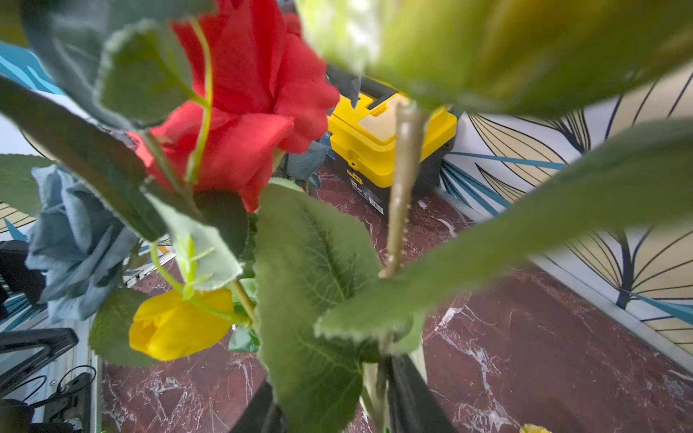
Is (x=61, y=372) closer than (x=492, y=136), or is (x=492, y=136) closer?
(x=492, y=136)

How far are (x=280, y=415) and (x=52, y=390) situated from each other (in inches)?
26.06

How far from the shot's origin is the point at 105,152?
0.070m

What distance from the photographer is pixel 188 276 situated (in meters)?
0.076

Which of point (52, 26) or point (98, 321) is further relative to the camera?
point (98, 321)

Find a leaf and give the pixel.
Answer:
[311, 270]

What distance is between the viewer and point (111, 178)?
69mm

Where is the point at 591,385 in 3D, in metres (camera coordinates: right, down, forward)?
(0.314, 0.201, 0.304)

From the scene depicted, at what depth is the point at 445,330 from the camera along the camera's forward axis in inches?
14.61

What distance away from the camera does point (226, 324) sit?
0.133m

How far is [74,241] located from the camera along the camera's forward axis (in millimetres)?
117

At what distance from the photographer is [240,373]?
1.311 ft

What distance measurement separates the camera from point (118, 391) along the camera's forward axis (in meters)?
0.427

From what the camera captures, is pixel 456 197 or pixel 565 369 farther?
pixel 456 197

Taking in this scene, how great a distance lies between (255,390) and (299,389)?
1.309 ft

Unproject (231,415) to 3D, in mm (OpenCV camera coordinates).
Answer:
(-165, 287, 369)

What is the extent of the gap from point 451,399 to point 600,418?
163mm

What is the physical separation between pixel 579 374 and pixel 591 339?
5.0cm
